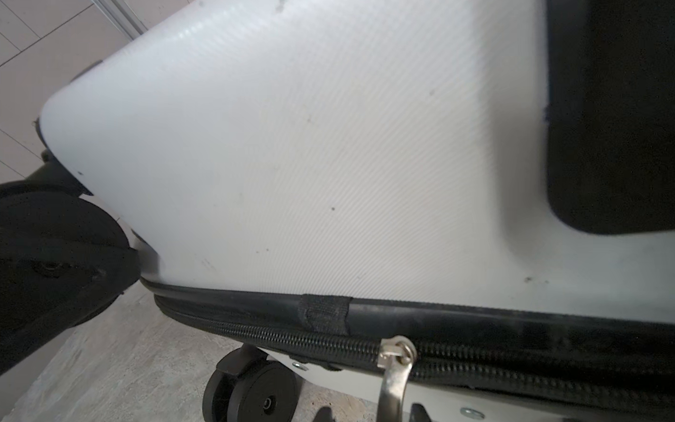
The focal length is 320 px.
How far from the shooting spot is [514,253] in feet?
0.229

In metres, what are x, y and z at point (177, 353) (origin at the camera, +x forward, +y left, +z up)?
(0.384, 0.187, -0.159)

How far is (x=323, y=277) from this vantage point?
108 millimetres

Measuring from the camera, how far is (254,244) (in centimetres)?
11.4

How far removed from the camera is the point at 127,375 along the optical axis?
1.344ft

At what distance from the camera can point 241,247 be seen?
0.119 metres

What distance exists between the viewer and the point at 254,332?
141 millimetres

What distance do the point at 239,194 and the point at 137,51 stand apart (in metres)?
0.041

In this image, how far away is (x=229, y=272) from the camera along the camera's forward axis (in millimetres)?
136

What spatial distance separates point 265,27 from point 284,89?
11 mm

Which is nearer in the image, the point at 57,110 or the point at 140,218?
the point at 57,110

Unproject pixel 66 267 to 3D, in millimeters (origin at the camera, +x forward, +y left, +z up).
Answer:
(153, 120, -25)

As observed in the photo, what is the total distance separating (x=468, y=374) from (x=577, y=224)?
0.049m

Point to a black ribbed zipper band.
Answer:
[516,358]

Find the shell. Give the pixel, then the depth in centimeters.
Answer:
(319, 132), 7.3 centimeters

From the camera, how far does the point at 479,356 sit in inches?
3.40

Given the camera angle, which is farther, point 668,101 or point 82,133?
point 82,133

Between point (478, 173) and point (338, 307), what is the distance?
70mm

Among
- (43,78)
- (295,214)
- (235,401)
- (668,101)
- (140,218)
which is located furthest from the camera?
(43,78)
